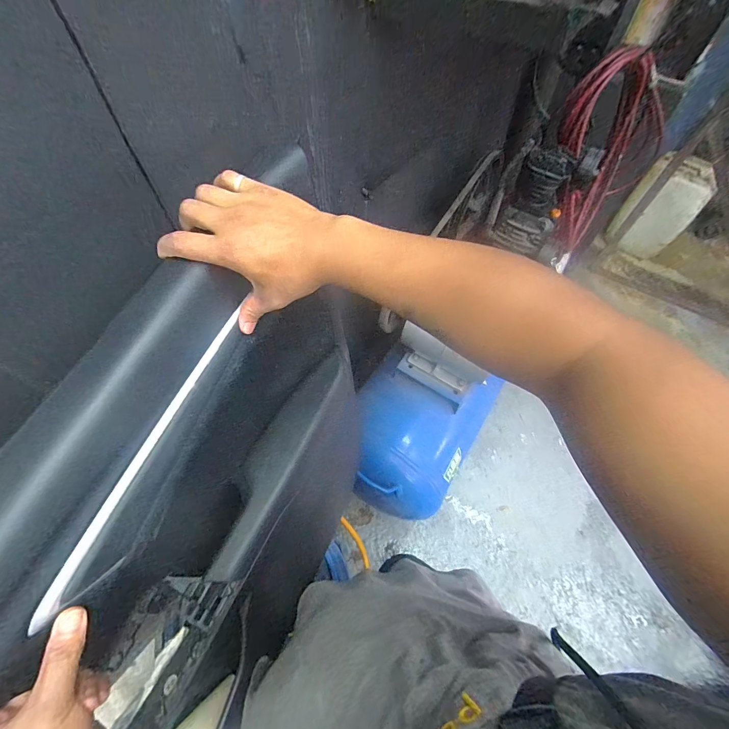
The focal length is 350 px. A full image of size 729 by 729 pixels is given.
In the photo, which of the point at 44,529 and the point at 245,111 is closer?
the point at 44,529

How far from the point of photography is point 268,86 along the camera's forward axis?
48.9 centimetres

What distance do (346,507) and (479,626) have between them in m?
1.043

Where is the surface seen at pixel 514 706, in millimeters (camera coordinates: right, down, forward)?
(88, 200, 206)

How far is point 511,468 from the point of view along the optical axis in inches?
56.31

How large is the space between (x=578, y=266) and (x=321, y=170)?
2.063 meters

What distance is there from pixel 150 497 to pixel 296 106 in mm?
575

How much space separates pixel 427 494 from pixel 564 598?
724mm

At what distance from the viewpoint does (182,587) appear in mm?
421

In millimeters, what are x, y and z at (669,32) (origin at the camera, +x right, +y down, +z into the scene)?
(1208, -1315, 1398)

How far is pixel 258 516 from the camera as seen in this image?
0.459 metres

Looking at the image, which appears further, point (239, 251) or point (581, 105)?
point (581, 105)

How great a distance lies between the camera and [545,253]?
3.196 ft

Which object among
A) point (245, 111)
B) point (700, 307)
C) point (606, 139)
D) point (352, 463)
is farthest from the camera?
point (700, 307)

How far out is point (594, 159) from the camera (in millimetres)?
958

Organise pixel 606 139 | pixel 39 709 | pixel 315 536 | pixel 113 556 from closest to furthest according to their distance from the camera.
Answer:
pixel 39 709, pixel 113 556, pixel 315 536, pixel 606 139

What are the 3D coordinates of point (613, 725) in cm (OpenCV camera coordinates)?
(12.1, 17.5, 17.1)

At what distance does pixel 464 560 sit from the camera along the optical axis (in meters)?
1.266

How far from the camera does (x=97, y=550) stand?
290 mm

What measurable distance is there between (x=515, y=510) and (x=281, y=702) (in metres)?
1.276

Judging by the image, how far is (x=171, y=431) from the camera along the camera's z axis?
334 mm

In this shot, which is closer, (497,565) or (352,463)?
(352,463)

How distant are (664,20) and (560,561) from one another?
2.097 m
